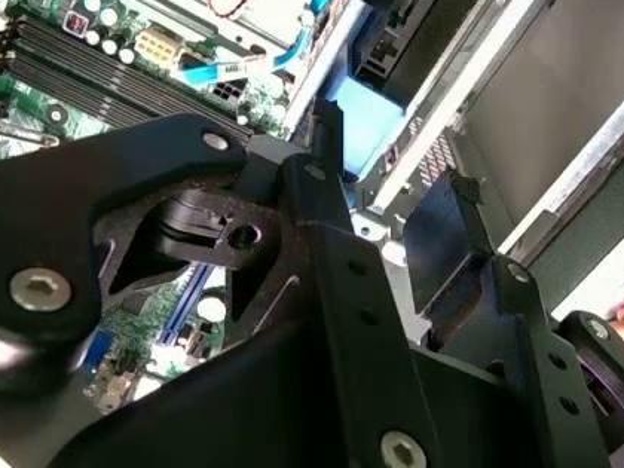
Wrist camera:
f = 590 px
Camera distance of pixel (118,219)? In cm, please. 8.6 centimeters
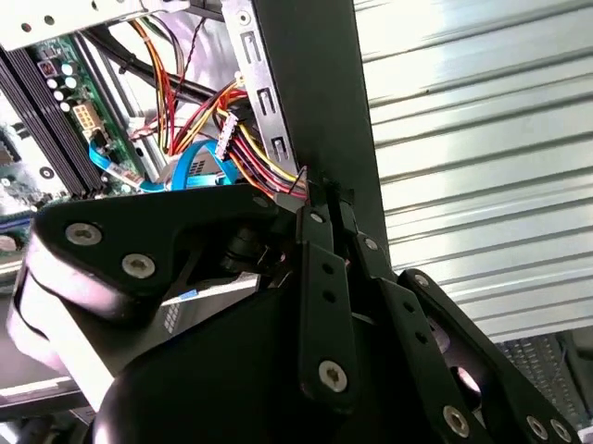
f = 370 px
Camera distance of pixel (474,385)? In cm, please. 9.6 centimeters
